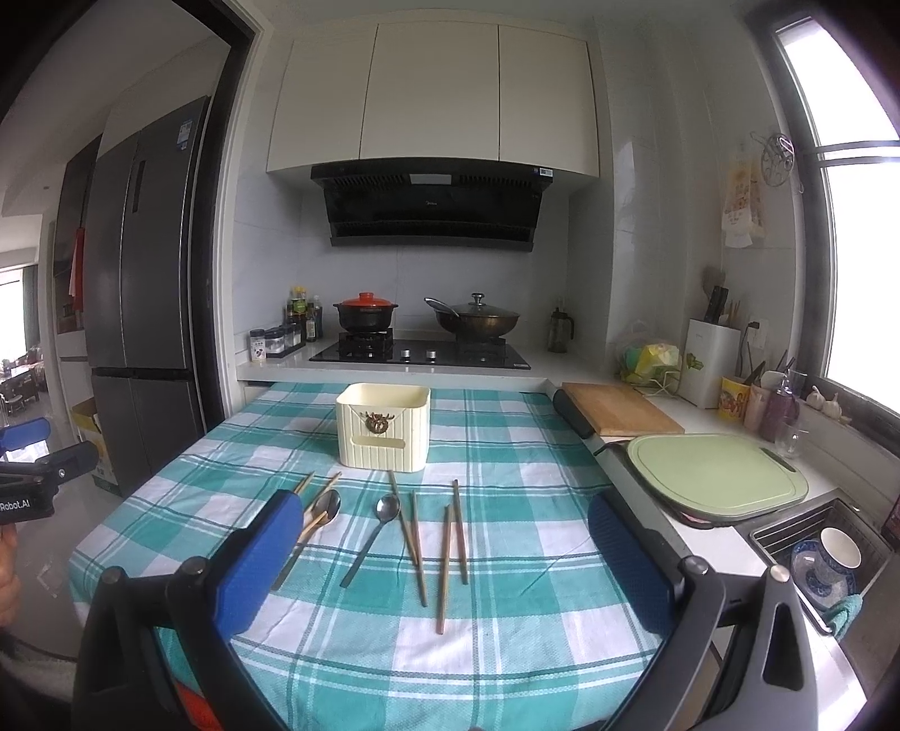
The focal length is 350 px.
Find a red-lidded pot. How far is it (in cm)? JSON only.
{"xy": [367, 313], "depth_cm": 123.1}
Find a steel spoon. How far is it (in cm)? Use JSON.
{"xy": [388, 506], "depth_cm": 49.2}
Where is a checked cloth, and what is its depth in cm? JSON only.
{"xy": [545, 645], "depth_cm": 27.4}
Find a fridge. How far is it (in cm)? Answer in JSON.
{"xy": [151, 425], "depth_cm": 105.9}
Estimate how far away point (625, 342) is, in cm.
103.0
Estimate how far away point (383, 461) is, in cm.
60.8
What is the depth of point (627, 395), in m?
0.83
